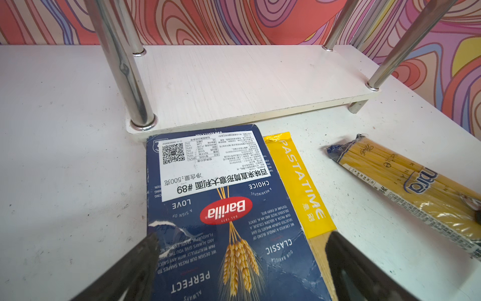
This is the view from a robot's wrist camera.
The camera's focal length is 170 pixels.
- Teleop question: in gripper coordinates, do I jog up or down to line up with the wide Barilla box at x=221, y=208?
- In the gripper's own frame, pointing straight at the wide Barilla box at x=221, y=208 requires the gripper to move down.
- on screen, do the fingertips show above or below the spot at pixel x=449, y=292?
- In the image, the fingertips are above the spot at pixel x=449, y=292.
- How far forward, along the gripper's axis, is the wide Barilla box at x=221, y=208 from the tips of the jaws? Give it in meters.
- 0.056 m from the fingertips.
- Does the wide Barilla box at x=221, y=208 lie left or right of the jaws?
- That's left.
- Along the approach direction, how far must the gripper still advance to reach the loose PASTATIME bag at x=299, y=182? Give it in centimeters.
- 12.8 cm ahead.
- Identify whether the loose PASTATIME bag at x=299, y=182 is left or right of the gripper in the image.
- Should be right.
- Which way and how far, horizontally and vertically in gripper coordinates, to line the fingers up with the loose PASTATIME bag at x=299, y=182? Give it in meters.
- The gripper should go 0.081 m right and 0.060 m down.
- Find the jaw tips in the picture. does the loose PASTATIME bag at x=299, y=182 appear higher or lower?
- The loose PASTATIME bag at x=299, y=182 is higher in the picture.
